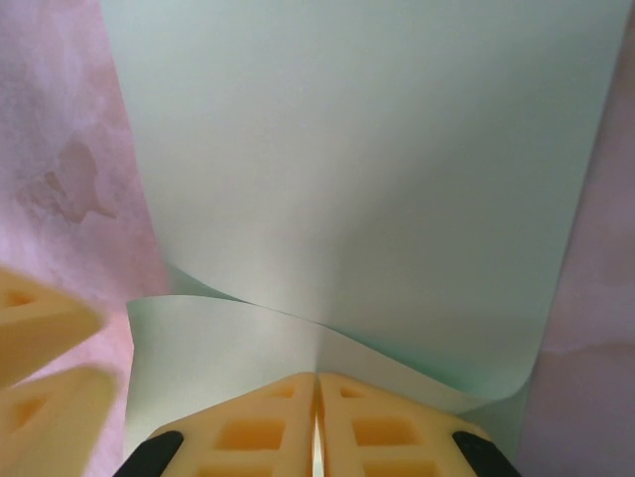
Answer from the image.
Is the separation between the spot at x=366, y=296 and the camera under 100 millimetres? Write 1 for yes and 0 for no.
1
What's farther from the viewpoint: the spot at x=393, y=331 or the spot at x=110, y=154? Tell me briefly.
Looks like the spot at x=110, y=154.
Need depth of the spot at x=248, y=311 from the camera. Tell me briefly.
It's roughly 97 millimetres from the lens.
